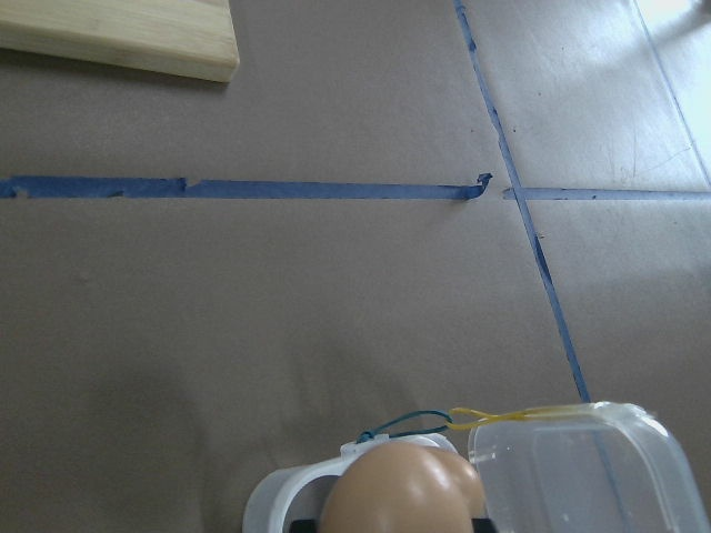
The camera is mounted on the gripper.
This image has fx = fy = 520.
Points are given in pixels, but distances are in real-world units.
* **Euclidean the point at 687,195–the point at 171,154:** 59.7cm
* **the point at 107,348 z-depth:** 21.2cm
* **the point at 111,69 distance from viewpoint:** 25.0cm
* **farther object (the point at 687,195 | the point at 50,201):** the point at 687,195
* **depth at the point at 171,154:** 25.5cm
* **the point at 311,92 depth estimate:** 32.0cm
